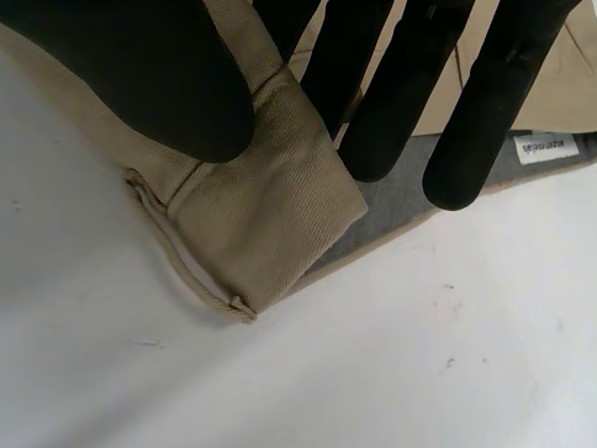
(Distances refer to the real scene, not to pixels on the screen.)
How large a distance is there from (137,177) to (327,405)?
4.20 inches

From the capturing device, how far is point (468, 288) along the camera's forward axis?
9.37 inches

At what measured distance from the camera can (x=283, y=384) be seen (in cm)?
17.5

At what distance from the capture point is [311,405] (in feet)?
0.590

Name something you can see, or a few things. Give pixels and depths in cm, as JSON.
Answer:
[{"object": "white label", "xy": [544, 148], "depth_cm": 30.1}]

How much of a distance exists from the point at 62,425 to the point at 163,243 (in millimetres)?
58

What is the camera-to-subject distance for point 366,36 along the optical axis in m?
0.130

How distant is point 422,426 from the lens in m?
0.207

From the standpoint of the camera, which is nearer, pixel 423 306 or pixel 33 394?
pixel 33 394

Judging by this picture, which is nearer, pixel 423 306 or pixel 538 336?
pixel 423 306

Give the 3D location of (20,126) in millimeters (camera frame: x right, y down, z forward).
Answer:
(-82, -29, 142)

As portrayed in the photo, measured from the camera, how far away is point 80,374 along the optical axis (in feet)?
0.466

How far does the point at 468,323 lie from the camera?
233 millimetres

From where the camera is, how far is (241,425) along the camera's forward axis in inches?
6.49

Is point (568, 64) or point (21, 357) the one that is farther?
point (568, 64)

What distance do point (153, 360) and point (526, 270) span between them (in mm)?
205

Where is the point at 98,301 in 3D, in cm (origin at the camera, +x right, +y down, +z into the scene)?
(-6.0, 2.3, 14.7)

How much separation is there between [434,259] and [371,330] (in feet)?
0.166
